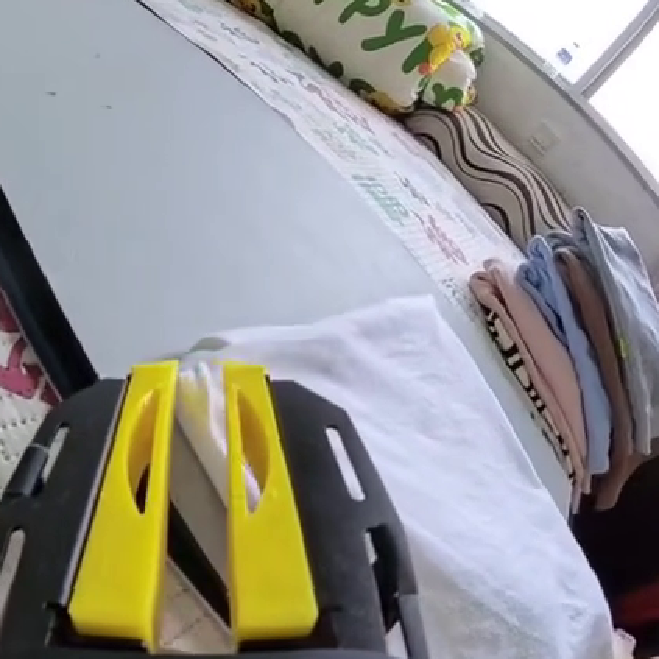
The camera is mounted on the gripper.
How far does point <500, 197> lie from the point of view of this shot, in m? Round it.
About 1.6 meters from the camera.

Which is farther away in this picture, point <209, 321> or point <483, 8>?
Point <483, 8> is farther.

What distance separates point <528, 355> from the camera, in m? Round it.
Around 0.7 meters.

What's the camera's distance to point <298, 49>, in m? Round it.
Close to 1.5 meters.

Camera distance of point <511, 105>, in m? Round it.
About 1.8 meters.

distance from camera to point <479, 137>, in m? Round it.
That's 1.6 meters.

